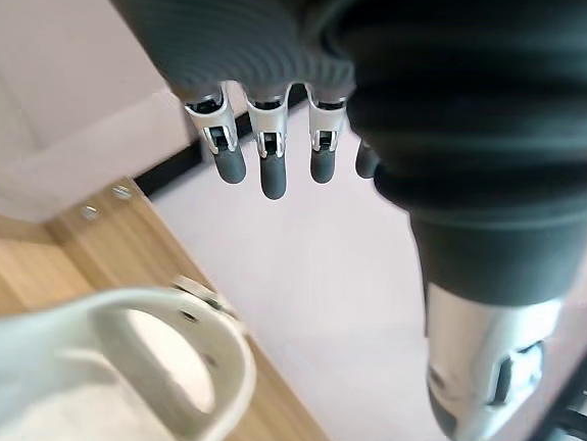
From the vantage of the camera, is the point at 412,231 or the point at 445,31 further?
the point at 412,231

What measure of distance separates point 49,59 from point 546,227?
32.0 cm

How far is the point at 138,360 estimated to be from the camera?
0.169m

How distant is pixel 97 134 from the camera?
0.793 feet

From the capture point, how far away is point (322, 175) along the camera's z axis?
0.667 feet

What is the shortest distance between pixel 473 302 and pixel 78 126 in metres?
0.285

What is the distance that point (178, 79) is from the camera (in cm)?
6.2

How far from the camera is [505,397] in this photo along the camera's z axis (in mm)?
71

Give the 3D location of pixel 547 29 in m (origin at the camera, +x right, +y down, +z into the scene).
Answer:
(0.027, -0.020, 0.033)

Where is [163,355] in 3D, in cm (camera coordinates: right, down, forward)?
(-7.8, 8.1, 18.0)

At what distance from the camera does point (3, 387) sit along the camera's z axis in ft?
0.370

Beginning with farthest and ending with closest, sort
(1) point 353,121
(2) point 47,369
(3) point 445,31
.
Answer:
1. (2) point 47,369
2. (1) point 353,121
3. (3) point 445,31

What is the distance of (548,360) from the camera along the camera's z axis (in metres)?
0.418

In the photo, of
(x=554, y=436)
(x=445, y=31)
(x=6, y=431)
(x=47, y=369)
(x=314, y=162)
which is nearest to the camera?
(x=445, y=31)

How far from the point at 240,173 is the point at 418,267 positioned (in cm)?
27.5

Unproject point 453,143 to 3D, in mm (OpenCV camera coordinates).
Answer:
(22, -10, 42)

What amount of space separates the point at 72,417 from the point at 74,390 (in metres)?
0.014

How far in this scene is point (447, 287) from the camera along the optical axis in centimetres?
6.1

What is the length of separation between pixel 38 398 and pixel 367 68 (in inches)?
6.76

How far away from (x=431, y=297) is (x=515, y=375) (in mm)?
23

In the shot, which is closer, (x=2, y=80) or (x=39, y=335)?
(x=39, y=335)

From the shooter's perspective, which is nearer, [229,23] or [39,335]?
[229,23]

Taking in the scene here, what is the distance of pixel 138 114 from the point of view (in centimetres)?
25.3
